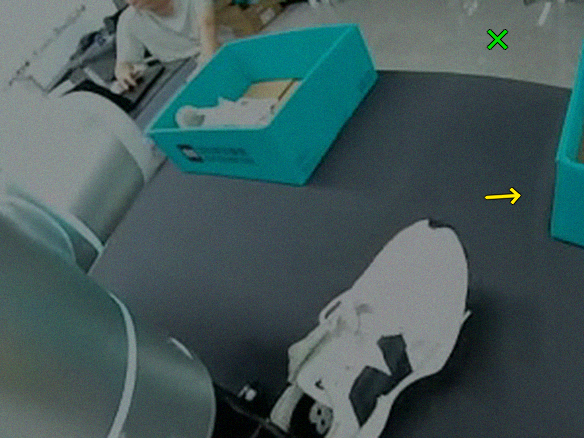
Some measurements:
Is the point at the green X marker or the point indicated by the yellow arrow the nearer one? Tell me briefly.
the point indicated by the yellow arrow
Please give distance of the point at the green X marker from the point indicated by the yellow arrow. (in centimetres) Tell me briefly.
Somewhere around 203.4cm.
